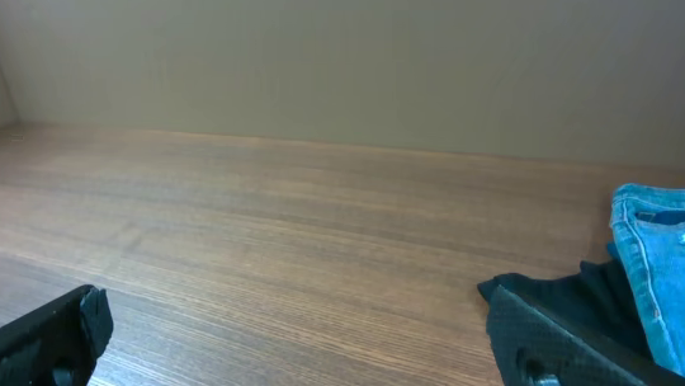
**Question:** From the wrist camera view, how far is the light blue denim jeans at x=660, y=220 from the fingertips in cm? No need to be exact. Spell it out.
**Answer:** Forty-four centimetres.

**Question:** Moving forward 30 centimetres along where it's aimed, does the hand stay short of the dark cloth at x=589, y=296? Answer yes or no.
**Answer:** No.

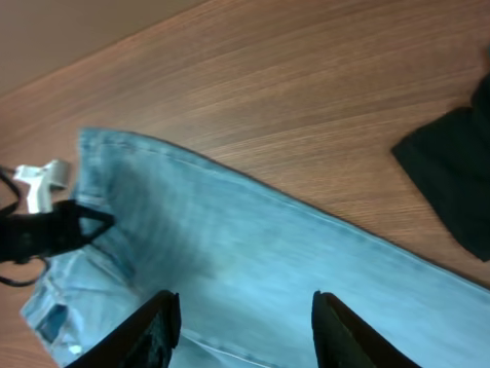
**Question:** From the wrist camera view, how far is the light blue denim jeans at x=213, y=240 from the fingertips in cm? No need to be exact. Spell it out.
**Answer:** Thirty-seven centimetres.

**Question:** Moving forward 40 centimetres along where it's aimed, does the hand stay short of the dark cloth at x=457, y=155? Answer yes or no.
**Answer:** No.

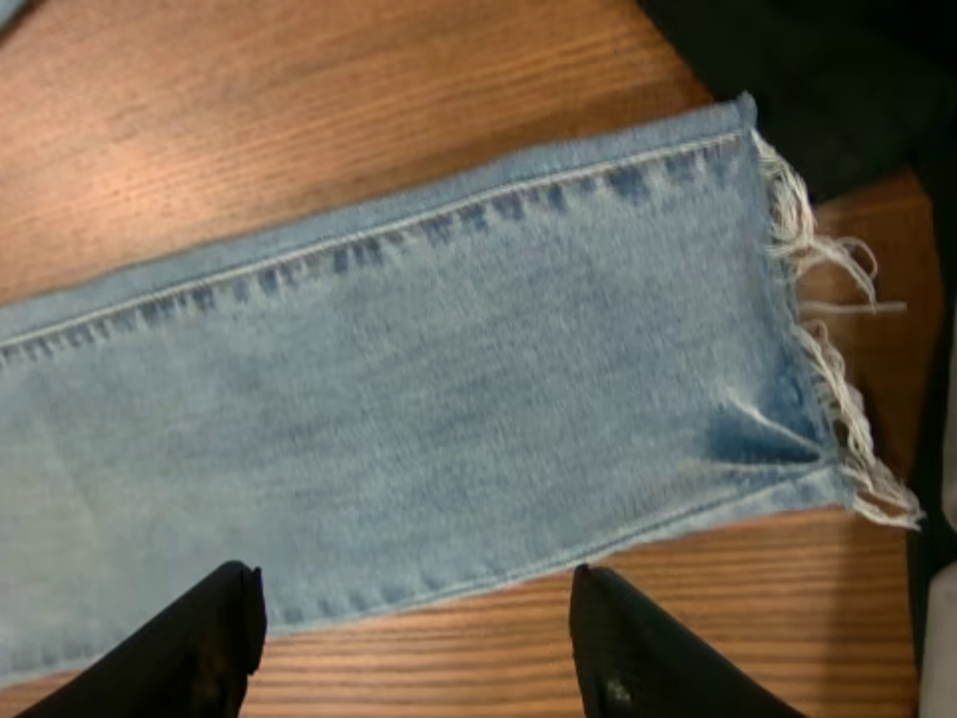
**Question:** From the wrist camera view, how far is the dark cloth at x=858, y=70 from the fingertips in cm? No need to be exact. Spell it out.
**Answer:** Sixteen centimetres.

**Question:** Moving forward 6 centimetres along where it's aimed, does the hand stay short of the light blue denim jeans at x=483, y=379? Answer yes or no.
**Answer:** Yes.

